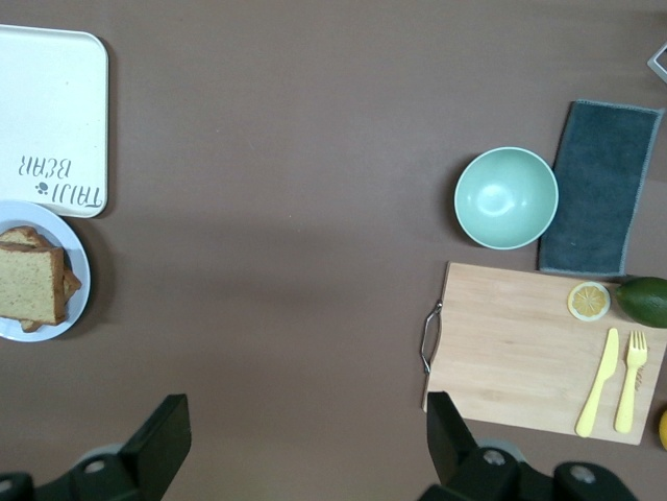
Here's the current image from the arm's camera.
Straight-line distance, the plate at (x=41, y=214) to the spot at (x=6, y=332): 195 mm.
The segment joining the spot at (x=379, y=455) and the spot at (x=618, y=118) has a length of 608 mm.
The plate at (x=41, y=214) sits 592 mm from the camera.
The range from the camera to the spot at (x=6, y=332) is 616 mm.
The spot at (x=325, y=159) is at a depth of 583 mm.
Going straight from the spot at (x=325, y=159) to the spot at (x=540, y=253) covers 338 mm.
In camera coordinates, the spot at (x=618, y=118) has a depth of 547 mm.
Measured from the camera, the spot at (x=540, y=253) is 580 mm away.
